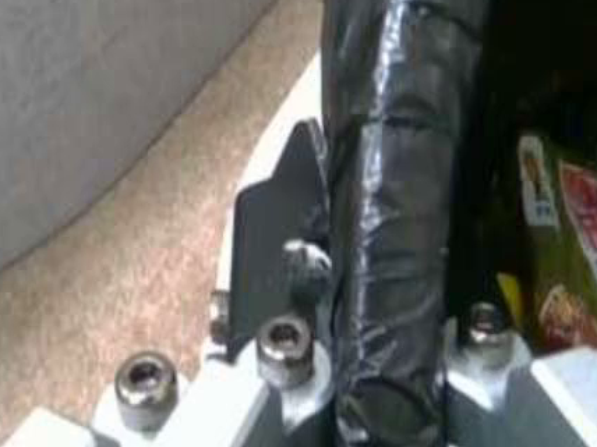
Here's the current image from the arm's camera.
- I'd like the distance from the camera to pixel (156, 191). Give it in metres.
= 0.493
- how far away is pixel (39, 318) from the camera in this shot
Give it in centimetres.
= 44.5
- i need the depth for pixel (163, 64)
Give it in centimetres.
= 48.8
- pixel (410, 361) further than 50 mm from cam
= yes
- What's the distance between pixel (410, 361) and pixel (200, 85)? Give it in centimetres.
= 46.6
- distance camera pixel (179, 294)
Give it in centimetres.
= 44.8
